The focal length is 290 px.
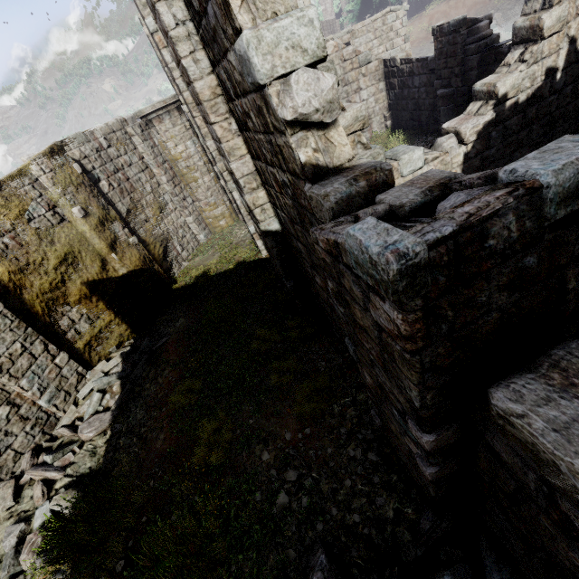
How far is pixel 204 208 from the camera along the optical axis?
14922 millimetres

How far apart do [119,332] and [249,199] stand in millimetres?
7719

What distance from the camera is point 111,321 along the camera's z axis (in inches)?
400

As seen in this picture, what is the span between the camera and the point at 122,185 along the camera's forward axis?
11.5 metres

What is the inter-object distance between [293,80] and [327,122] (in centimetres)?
50

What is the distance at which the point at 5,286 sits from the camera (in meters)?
7.58

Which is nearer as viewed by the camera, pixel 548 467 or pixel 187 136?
pixel 548 467

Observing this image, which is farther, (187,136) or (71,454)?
(187,136)

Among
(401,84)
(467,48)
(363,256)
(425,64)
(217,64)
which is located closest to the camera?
(363,256)

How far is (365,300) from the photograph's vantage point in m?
2.03

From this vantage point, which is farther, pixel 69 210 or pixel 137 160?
pixel 137 160

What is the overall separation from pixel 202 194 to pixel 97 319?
25.7 ft

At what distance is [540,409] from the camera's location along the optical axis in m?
1.64

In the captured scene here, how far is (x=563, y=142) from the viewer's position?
1562 mm

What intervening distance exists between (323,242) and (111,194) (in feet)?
38.2

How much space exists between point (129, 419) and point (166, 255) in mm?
7470

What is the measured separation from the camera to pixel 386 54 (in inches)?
566

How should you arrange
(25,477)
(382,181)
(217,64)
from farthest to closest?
(25,477)
(217,64)
(382,181)

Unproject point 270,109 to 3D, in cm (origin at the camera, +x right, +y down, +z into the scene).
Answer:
(-20, -194, 311)

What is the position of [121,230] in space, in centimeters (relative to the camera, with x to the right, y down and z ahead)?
(-632, -223, 1090)

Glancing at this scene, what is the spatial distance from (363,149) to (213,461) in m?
7.28

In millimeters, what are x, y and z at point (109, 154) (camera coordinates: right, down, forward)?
(-6949, -5234, 11203)

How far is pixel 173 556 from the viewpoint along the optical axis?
4.35 meters
